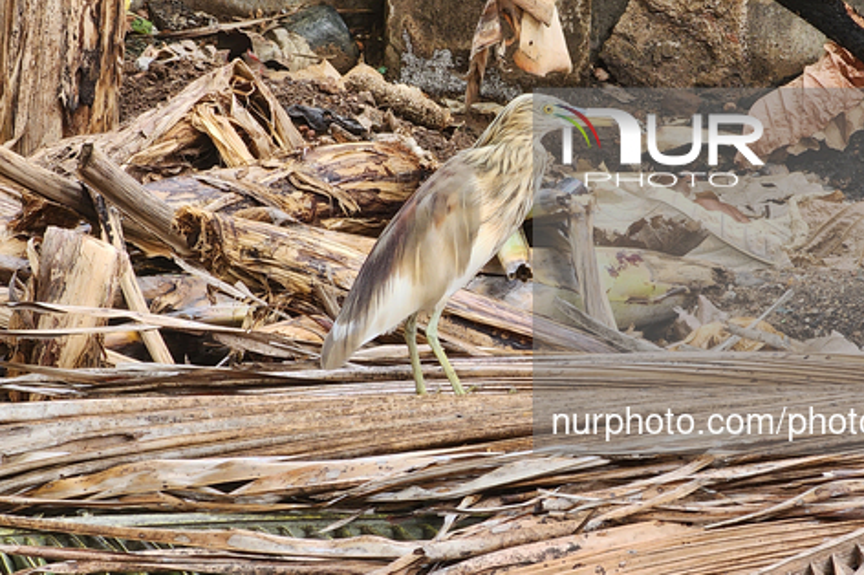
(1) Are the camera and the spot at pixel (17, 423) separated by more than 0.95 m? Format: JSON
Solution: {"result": false}
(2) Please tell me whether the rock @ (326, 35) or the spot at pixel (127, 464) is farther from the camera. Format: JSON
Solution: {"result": "rock @ (326, 35)"}
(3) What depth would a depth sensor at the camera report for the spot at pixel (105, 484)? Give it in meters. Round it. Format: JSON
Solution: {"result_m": 0.70}
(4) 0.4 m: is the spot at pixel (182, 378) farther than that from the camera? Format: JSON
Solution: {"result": true}
